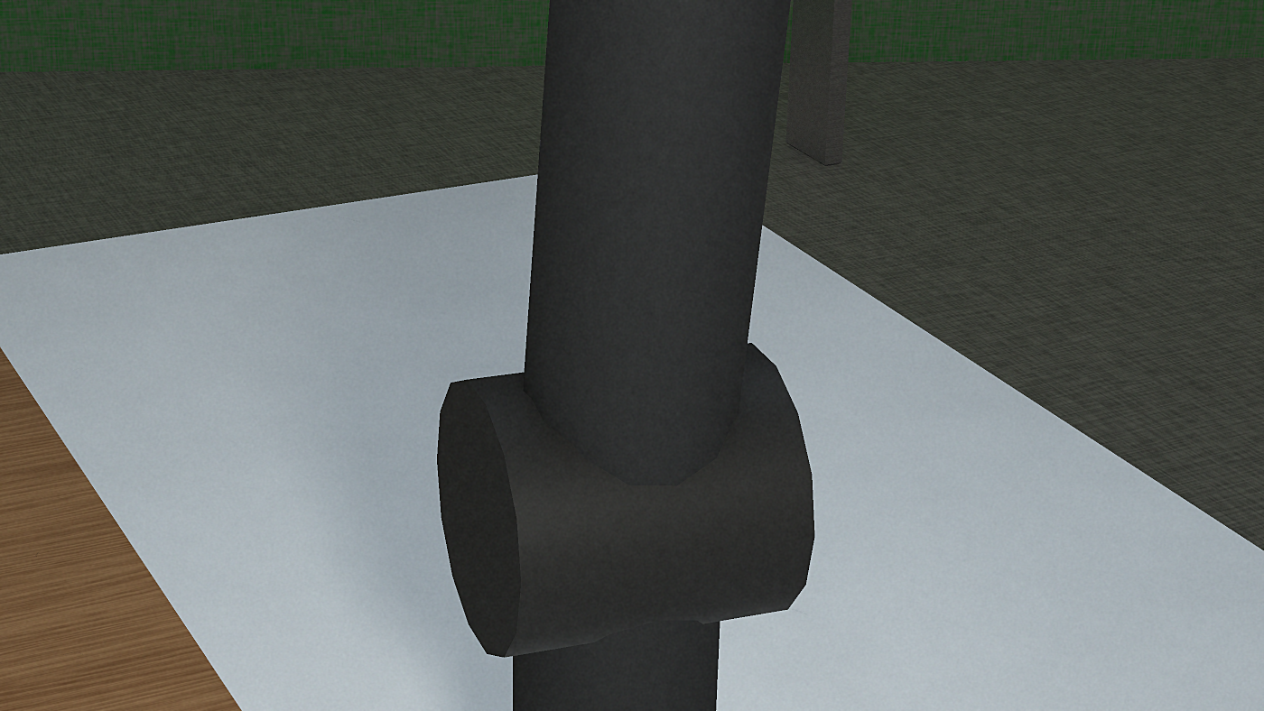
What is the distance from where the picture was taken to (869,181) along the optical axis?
12.651ft

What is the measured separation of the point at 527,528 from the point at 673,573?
3.8cm

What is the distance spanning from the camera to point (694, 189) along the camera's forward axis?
1.665 ft

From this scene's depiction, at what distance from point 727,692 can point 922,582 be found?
0.096m

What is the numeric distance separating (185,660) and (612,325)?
0.900 feet

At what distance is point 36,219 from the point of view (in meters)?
3.618

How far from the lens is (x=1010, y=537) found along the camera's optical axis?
831 mm

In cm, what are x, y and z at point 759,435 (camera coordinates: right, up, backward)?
(2.9, -1.8, -55.8)

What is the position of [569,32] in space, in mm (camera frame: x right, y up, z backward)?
(-13, 65, -498)

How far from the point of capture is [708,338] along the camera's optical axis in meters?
0.531

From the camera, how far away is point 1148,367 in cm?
322.4

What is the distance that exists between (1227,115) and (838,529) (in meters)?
3.531

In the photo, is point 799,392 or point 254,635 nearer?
point 254,635

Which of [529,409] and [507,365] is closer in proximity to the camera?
[529,409]

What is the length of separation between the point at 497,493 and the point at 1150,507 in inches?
14.60

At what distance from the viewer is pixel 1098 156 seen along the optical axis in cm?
399.3

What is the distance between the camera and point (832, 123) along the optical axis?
388.8cm

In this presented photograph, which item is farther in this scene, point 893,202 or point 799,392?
point 893,202

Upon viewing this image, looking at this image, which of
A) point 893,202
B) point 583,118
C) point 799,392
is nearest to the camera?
point 583,118

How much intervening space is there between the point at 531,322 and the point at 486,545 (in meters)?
0.055

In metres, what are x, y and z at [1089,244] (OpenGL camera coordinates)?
(0.672, 0.164, -3.631)

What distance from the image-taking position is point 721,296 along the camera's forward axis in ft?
1.731

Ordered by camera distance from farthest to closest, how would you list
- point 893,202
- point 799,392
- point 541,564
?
point 893,202, point 799,392, point 541,564
